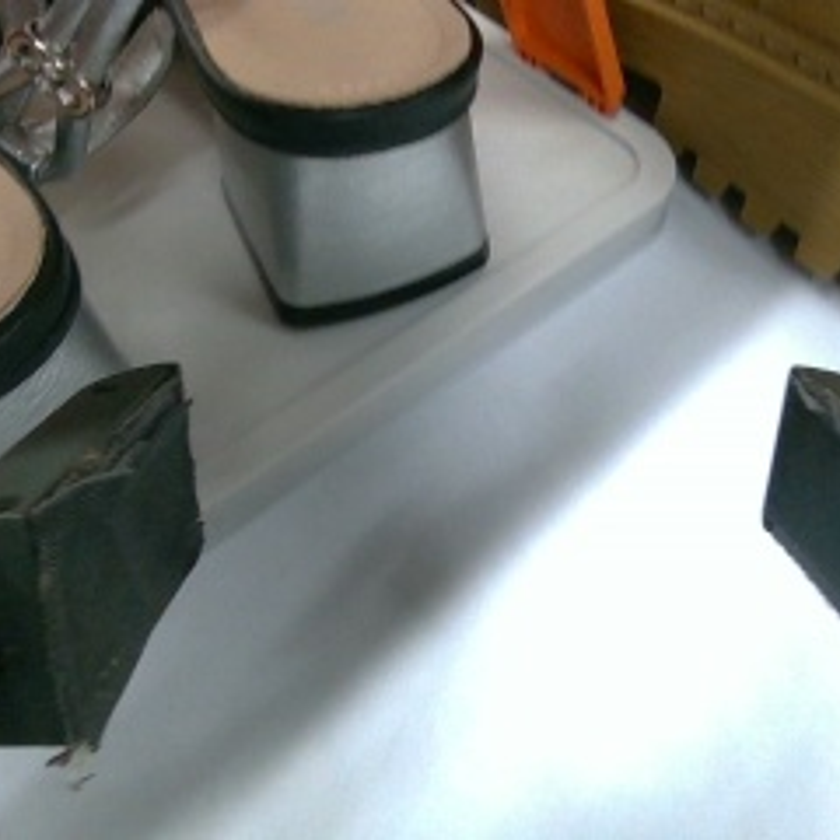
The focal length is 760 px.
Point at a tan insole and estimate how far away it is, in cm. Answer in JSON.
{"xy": [316, 54], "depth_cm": 13.4}
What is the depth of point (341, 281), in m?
0.157
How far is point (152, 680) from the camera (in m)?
0.136
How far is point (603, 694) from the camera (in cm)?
13.8
